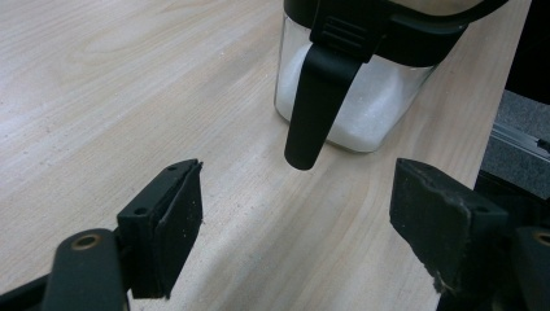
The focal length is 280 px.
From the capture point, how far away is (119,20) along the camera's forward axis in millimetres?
217

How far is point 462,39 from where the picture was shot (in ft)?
0.825

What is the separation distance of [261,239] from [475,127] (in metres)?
0.164

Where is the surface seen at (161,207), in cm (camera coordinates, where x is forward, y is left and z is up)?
(6.8, 2.8, -1.3)

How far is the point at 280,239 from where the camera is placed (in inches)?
5.32

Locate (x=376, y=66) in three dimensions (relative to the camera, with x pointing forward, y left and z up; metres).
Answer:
(0.120, -0.043, 0.038)

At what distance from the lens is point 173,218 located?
7.2 centimetres

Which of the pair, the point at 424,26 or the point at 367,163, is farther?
the point at 367,163

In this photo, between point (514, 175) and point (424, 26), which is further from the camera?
point (514, 175)

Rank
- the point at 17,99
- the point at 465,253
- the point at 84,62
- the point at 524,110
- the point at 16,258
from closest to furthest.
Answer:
the point at 465,253, the point at 16,258, the point at 17,99, the point at 84,62, the point at 524,110

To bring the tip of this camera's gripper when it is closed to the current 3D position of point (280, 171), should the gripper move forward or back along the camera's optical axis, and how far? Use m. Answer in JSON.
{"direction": "forward", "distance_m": 0.042}

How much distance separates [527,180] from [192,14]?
1249mm

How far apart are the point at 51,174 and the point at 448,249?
173mm

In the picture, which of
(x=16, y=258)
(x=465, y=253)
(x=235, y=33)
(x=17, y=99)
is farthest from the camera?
(x=235, y=33)

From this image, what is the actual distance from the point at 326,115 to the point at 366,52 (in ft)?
0.089

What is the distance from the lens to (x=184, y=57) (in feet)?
0.657

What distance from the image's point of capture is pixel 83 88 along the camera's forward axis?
174mm

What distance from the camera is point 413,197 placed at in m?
0.085

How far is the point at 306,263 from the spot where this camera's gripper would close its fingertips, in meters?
0.046

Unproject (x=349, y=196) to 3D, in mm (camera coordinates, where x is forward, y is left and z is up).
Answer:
(152, -40, -22)

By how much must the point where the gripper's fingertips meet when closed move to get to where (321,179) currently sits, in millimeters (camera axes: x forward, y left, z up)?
(42, -16, -6)

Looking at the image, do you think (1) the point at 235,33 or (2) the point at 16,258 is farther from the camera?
(1) the point at 235,33

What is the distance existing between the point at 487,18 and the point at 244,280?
334 mm

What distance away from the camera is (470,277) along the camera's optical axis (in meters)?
0.066

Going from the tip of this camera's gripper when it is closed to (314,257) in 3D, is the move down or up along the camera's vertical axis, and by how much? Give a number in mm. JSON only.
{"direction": "down", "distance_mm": 40}

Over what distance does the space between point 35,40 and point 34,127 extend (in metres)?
0.082

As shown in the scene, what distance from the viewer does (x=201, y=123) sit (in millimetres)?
169
